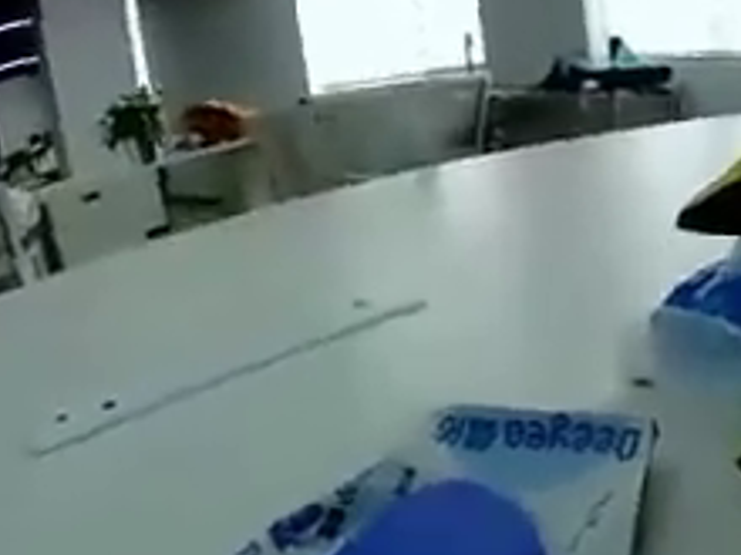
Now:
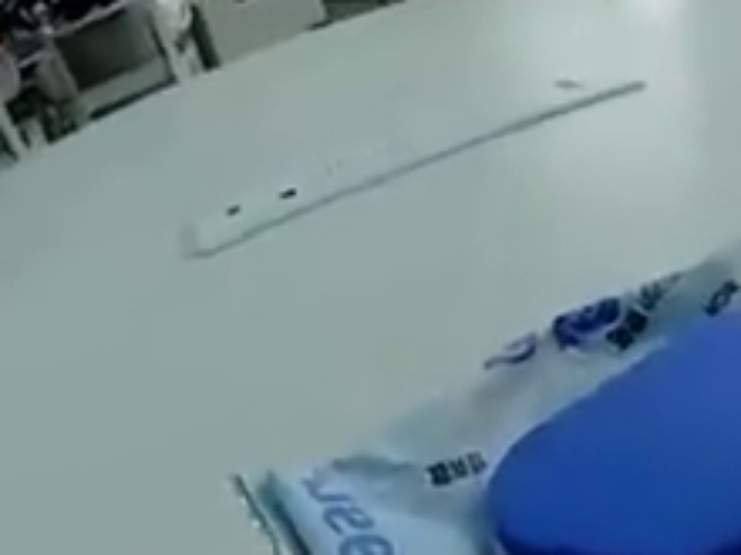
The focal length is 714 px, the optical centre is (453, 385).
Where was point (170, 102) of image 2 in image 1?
[11, 305]
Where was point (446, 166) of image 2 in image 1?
[248, 382]
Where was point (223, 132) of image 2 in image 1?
[58, 341]
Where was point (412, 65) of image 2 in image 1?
[230, 283]
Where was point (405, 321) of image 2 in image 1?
[202, 519]
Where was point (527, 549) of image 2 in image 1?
out of view
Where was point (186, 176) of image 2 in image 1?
[23, 381]
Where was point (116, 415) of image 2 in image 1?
out of view
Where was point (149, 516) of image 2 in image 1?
out of view
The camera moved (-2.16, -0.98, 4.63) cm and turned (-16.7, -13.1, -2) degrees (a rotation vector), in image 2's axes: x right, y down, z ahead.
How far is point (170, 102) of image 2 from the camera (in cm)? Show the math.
In image 1: (11, 305)
Lens distortion: too large to triangulate
Depth by eye ≈ 74.9 cm
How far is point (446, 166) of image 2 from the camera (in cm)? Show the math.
In image 1: (248, 382)
Lens distortion: too large to triangulate
Depth by eye ≈ 38.2 cm
